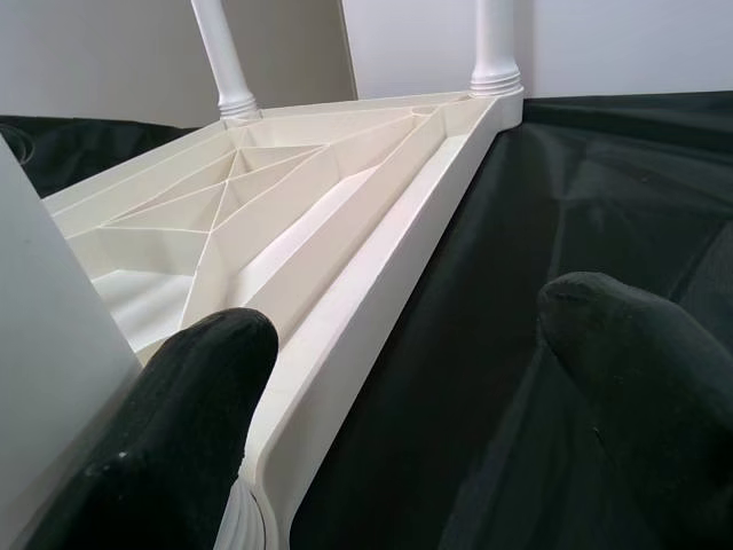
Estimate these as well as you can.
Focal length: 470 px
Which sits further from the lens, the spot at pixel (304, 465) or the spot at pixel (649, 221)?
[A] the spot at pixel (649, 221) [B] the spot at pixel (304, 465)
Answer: A
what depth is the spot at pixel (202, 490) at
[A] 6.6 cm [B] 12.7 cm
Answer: A
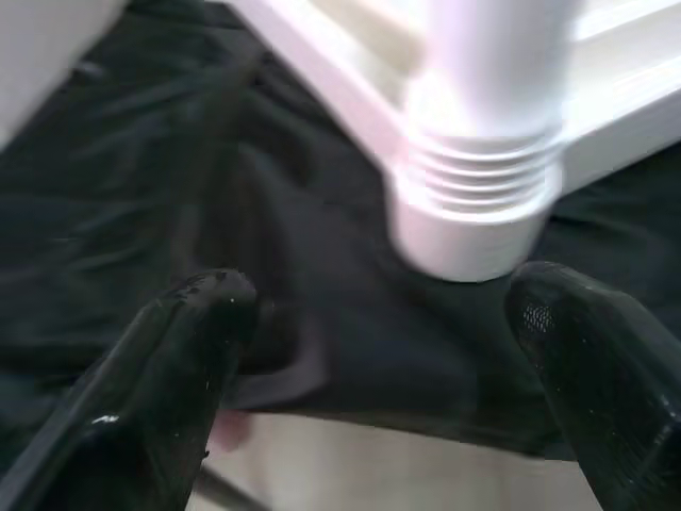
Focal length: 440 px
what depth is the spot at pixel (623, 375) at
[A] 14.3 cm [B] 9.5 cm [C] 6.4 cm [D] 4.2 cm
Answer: C
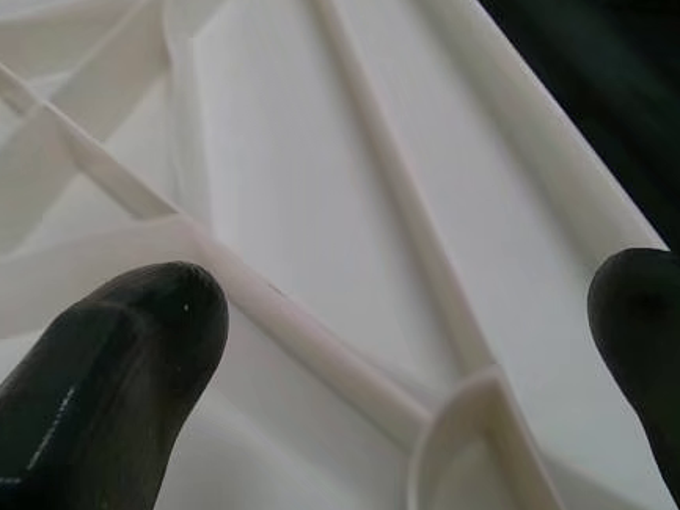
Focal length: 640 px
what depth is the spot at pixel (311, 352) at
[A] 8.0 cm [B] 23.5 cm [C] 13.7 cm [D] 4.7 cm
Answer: C
